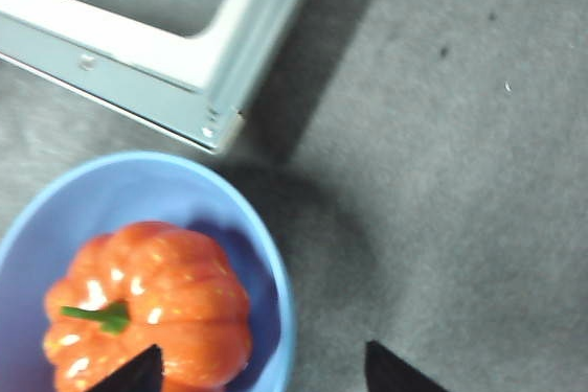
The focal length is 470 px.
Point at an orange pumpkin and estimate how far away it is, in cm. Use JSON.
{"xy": [147, 283], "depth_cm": 16.8}
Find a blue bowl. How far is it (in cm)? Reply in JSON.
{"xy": [112, 191], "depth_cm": 20.9}
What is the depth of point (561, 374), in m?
0.17
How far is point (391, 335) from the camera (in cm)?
19.1
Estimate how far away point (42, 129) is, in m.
0.28
